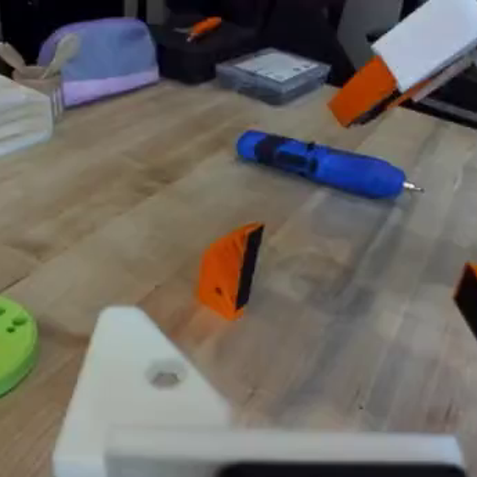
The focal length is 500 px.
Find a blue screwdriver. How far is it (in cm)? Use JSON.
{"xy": [357, 173], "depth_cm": 58.7}
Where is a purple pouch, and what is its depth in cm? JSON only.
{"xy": [114, 67], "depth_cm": 74.5}
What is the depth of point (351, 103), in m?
0.341
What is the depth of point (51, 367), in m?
0.349
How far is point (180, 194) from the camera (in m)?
0.559
